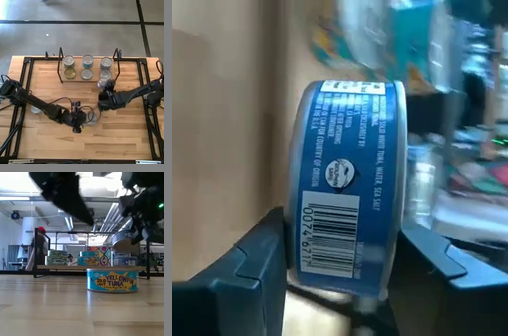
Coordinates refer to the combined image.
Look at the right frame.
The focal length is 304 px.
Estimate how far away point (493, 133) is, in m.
2.943
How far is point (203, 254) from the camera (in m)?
0.217
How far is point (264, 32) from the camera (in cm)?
24.5
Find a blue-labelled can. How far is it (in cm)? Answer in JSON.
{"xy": [346, 176], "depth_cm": 8.3}
